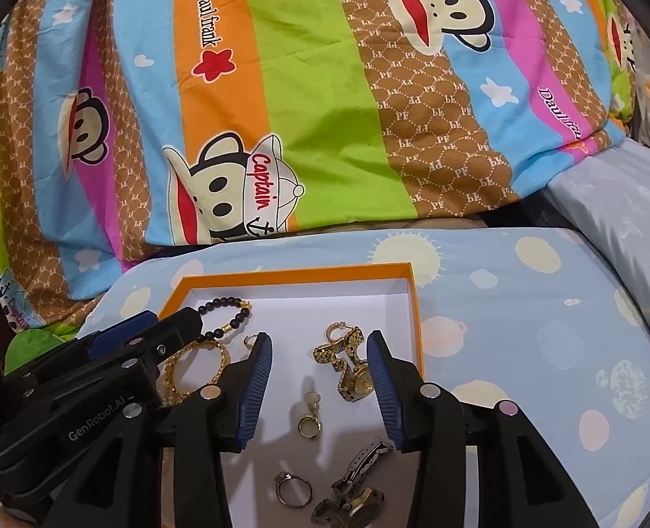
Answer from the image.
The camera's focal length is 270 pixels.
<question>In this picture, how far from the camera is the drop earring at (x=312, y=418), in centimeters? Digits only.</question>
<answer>14.5</answer>
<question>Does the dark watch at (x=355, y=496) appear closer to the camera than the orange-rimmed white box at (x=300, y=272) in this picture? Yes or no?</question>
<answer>yes</answer>
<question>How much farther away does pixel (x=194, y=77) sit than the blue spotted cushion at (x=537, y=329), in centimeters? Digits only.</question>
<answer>16.0</answer>
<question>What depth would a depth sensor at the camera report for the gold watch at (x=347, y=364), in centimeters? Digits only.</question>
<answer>16.1</answer>
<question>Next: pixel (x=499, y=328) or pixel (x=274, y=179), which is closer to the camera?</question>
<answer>pixel (x=499, y=328)</answer>
